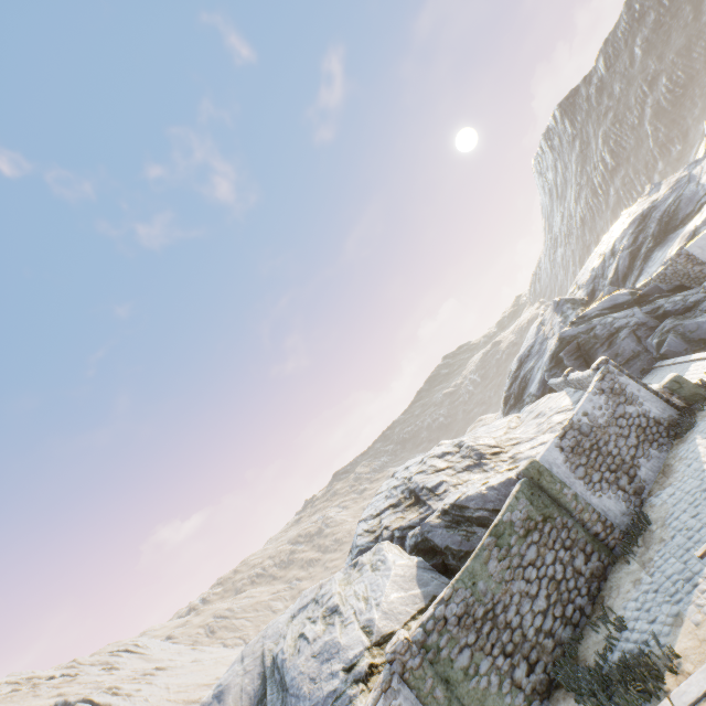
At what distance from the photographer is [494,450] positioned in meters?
19.1

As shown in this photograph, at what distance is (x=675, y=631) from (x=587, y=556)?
122 inches

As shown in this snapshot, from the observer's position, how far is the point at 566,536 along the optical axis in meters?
10.2

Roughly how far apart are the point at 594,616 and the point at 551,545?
1703 millimetres

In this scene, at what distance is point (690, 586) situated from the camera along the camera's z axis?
7.38 meters

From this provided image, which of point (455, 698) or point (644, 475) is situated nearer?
point (455, 698)

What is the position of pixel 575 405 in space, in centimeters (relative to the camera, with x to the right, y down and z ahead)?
(1139, 269, 1809)

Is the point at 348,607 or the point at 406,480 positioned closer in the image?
the point at 348,607

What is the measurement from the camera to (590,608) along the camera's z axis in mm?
9320

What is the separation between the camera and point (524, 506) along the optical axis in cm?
1057

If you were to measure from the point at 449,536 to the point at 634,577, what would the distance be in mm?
5426

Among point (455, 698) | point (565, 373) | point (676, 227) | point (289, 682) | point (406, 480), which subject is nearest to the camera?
point (455, 698)

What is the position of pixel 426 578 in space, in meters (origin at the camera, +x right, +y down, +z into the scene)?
(2.56, 7.87, 12.32)

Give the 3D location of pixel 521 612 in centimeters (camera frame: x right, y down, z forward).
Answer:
(436, 673, 915)

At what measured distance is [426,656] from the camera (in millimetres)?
8523

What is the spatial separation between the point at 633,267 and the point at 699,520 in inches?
1011

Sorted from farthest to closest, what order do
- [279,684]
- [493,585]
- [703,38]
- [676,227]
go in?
[703,38], [676,227], [279,684], [493,585]

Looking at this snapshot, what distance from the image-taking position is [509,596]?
9.33 metres

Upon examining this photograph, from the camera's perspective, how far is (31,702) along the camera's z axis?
30453mm

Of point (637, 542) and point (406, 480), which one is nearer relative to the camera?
point (637, 542)

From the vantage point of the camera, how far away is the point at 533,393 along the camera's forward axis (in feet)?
90.1

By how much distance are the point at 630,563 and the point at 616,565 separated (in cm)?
52

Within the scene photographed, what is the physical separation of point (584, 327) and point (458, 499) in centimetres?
1588
